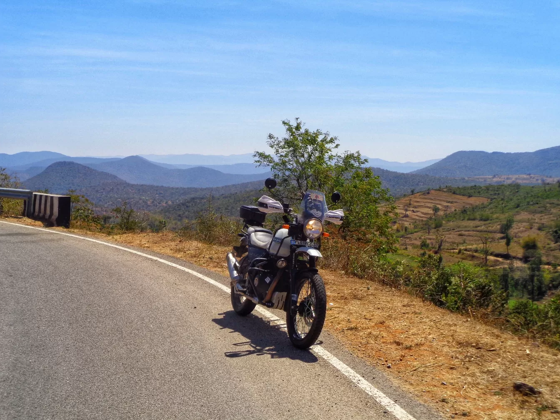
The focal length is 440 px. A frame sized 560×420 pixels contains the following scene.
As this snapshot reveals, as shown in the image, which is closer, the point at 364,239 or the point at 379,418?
the point at 379,418

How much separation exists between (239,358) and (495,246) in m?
15.9

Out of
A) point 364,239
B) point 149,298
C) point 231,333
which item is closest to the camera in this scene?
point 231,333

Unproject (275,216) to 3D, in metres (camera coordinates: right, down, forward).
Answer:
(-0.17, 0.22, 15.47)

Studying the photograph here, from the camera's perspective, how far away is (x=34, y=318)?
236 inches

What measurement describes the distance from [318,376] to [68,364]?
8.50 ft

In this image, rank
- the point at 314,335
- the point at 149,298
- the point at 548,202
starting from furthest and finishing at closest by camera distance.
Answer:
the point at 548,202, the point at 149,298, the point at 314,335

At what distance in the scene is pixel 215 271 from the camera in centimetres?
880

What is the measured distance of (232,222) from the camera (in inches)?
503

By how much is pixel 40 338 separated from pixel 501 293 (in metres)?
6.70

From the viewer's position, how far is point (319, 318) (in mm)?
4481

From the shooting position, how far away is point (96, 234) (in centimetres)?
1349

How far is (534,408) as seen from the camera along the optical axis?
3.52 m

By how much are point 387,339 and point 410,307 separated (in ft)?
4.75

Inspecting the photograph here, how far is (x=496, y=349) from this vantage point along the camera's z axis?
4.71 m

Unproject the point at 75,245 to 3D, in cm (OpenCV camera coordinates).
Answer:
(-511, 90, 1104)

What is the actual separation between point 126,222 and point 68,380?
10436 millimetres

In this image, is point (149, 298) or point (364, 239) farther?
point (364, 239)

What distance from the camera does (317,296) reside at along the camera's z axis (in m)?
4.52

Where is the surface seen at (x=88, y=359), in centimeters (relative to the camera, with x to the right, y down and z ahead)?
(-202, 158, 466)

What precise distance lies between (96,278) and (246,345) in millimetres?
4214

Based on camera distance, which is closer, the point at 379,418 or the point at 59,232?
the point at 379,418

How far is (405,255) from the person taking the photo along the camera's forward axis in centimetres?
1596
